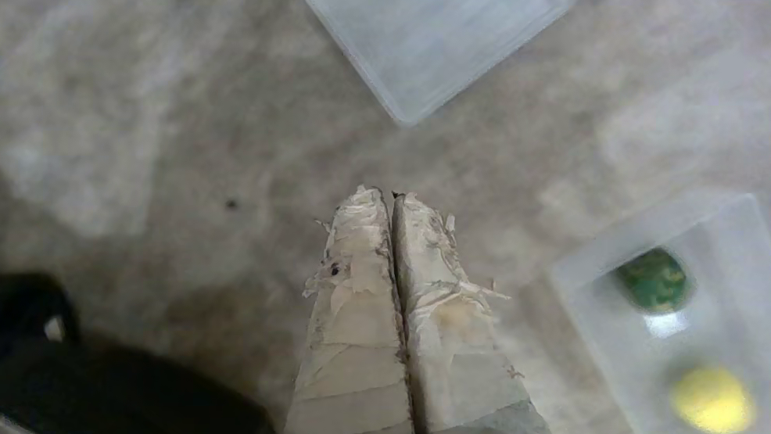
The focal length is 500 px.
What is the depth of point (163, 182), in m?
0.485
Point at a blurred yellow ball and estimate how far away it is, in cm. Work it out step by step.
Location: (712, 400)
Opposite edges: (692, 425), (738, 379)
Size in pixels = √((738 - 692)² + (425 - 379)²) = 65 px
Physical size ≈ 6.5 cm
Depth = focal length × physical size / size in pixels = 500 × 6.5 / 65 = 50.0 cm
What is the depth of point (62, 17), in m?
0.448
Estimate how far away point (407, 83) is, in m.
0.449
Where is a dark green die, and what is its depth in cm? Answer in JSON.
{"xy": [653, 280], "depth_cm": 45.4}
